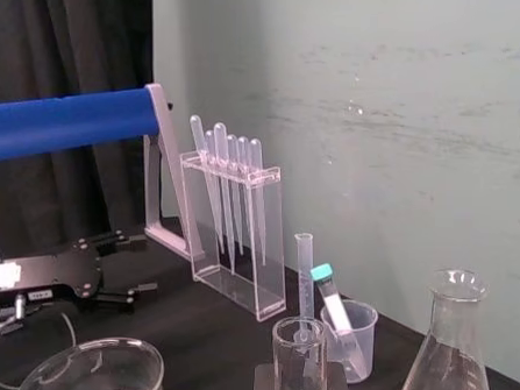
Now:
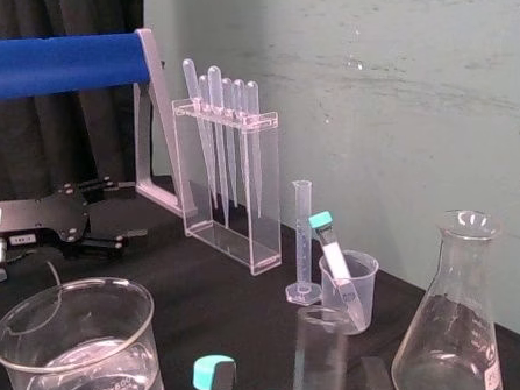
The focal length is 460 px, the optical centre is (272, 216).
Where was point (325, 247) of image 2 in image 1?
[326, 298]
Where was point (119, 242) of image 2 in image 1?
[130, 296]
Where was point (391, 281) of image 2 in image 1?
[392, 326]
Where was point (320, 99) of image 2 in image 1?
[323, 141]
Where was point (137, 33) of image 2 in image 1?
[147, 88]
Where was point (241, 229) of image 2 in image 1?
[247, 274]
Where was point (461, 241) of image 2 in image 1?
[451, 302]
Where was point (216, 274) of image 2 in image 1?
[223, 320]
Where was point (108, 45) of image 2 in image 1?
[120, 101]
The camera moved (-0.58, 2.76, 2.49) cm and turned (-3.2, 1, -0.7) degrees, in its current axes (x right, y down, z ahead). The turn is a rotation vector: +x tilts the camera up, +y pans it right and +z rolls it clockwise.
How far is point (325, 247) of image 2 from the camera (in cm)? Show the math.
In image 1: (326, 298)
Lens distortion: small
Without the rotation = (326, 298) rotated by (3.2, -1, 0.7) degrees = (317, 272)
Shift in y = 272 - 247 = 25 px
Pixels from centre = 272 - 216 = 56 px
Depth = (focal length * move down - pixels from centre * move ahead) / shift = (460 * 2.76 - 56 * 2.49) / 25 = (1269.6 - 139.44) / 25 = 1130.16 / 25 = 45.2 cm
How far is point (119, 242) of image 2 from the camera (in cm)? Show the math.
In image 1: (130, 296)
Lens distortion: small
Without the rotation = (130, 296) rotated by (3.2, -1, 0.7) degrees = (122, 268)
Shift in y = 268 - 242 = 26 px
Pixels from centre = 268 - 216 = 52 px
Depth = (focal length * move down - pixels from centre * move ahead) / shift = (460 * 2.76 - 52 * 2.49) / 26 = (1269.6 - 129.48) / 26 = 1140.12 / 26 = 43.9 cm
